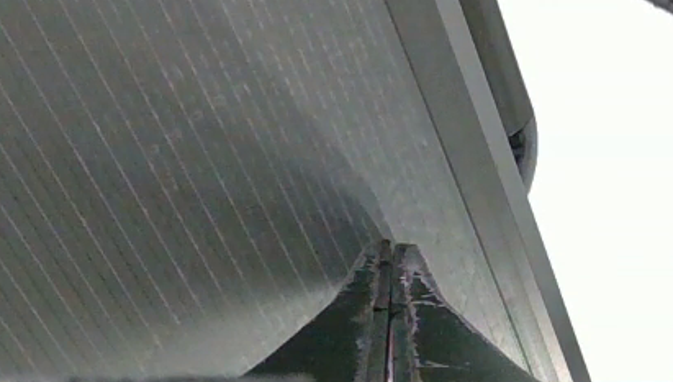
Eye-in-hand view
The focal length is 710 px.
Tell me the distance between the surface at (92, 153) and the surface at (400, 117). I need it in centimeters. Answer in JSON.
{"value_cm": 5.9}
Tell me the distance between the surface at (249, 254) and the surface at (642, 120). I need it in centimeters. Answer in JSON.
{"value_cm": 22.2}
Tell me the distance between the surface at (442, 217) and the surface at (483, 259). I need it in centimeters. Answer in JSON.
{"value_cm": 1.6}
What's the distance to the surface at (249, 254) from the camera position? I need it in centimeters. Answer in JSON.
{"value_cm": 14.0}
